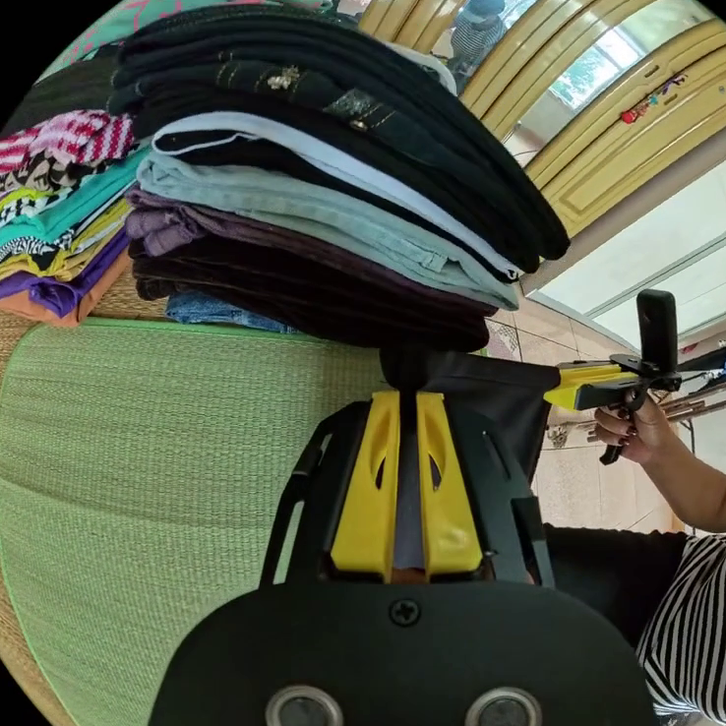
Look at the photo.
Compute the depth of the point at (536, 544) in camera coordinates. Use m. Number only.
0.051
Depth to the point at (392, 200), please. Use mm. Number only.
191
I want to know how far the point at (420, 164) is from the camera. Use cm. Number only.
16.3
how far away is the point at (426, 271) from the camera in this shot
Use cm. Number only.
25.8
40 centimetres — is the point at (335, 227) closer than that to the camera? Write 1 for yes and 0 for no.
1
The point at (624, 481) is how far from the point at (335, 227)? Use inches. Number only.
85.1
